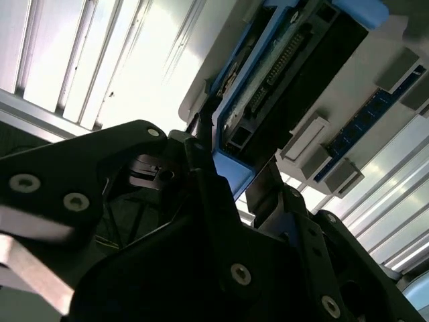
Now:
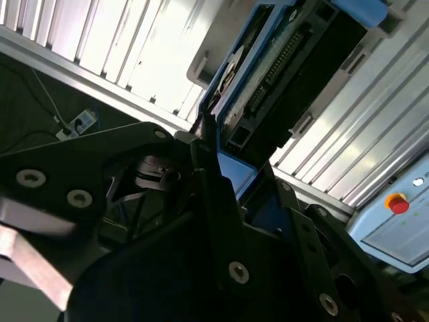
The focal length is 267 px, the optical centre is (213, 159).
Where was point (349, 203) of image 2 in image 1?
[393, 267]
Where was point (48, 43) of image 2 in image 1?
out of view
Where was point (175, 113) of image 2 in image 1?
hidden
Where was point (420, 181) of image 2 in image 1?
out of view
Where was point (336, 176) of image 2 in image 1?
[379, 238]
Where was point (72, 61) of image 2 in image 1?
[13, 92]
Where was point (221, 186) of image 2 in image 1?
on the gripper
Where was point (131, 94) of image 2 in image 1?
hidden
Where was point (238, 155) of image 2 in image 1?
moved
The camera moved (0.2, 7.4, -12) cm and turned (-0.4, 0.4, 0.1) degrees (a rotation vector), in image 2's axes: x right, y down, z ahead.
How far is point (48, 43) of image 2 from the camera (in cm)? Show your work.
In image 1: out of view, so can't triangulate
Depth: about 36.8 cm
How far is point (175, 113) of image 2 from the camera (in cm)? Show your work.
In image 1: hidden, so can't triangulate
Depth: about 42.5 cm
